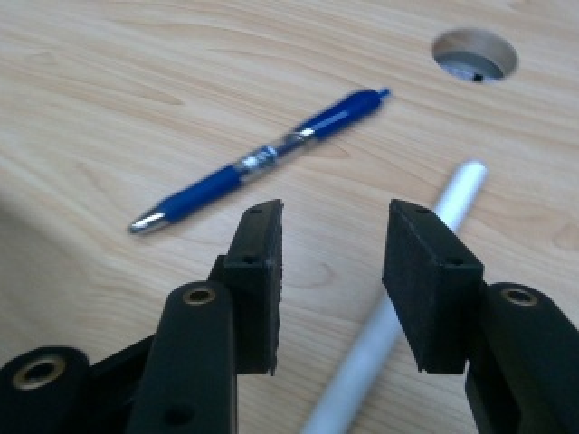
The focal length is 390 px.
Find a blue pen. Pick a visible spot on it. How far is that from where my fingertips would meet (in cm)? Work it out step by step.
Where the fingertips would meet: pixel (327, 239), depth ≈ 11.2 cm
Blue pen: pixel (362, 102), depth ≈ 20.4 cm
Ahead = object depth - fingertip depth = 20.4 - 11.2 = 9.2 cm
Right of the fingertips ≈ 2.6 cm
Down from the fingertips ≈ -6.6 cm
Total distance = sqrt(ahead^2 + right^2 + down^2) = sqrt(9.2^2 + 2.6^2 + (-6.6)^2) = 11.6 cm
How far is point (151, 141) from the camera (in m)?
0.206
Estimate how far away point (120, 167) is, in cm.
19.8
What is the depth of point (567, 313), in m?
0.155
